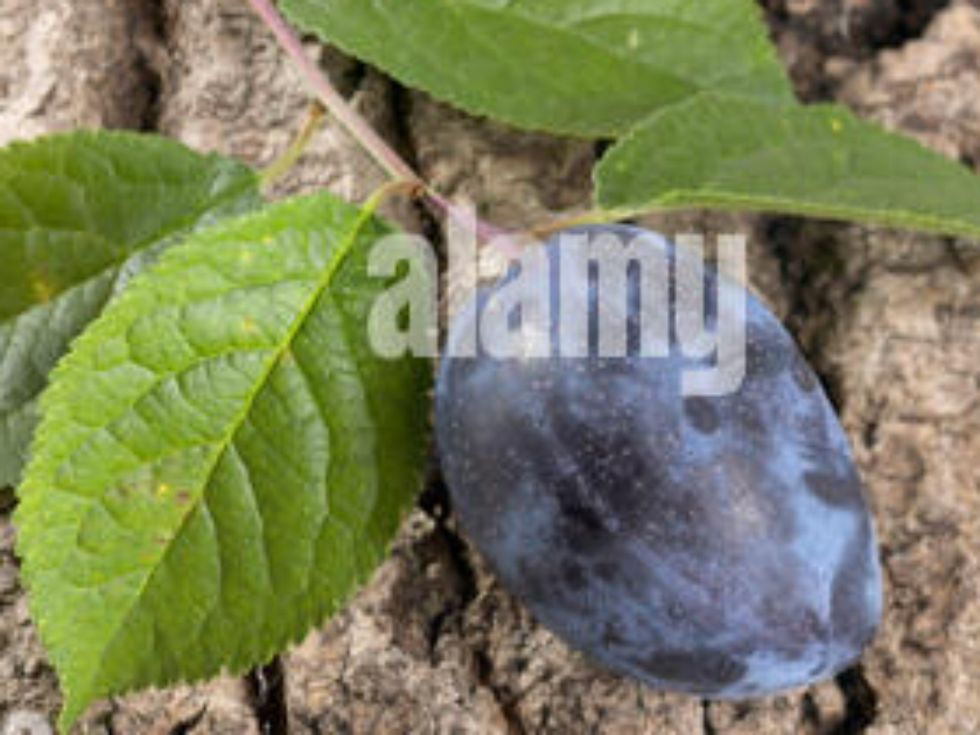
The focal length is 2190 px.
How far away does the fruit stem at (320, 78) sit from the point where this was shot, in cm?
approximately 21.0cm
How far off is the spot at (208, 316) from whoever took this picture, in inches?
approximately 7.2in
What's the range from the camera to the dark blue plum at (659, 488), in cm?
approximately 17.5cm
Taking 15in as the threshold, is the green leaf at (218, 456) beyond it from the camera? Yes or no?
no
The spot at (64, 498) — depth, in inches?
approximately 6.9in
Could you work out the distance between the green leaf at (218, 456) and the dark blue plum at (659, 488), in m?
approximately 0.036m
